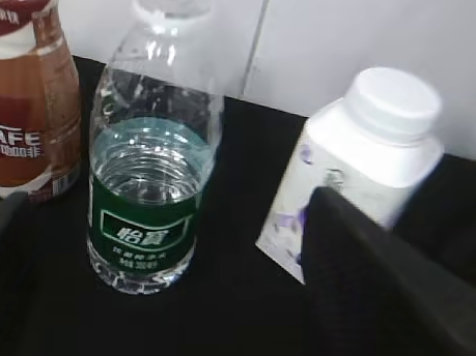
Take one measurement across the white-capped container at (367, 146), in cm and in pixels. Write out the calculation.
Actual size: about 5.5 cm
Edge pixels: (300, 136), (400, 209)
Size in the image = sqrt((400 - 300)^2 + (209 - 136)^2) = 124 px
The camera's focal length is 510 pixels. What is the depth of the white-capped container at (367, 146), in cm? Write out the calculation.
Depth = focal length * actual size / size in the image = 510 * 5.5 / 124 = 22.6 cm
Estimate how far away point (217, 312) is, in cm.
26.5
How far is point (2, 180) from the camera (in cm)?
28.5
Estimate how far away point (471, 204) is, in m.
0.27
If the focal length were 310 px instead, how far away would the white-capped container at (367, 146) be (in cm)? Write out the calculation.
Depth = focal length * actual size / size in the image = 310 * 5.5 / 124 = 13.8 cm
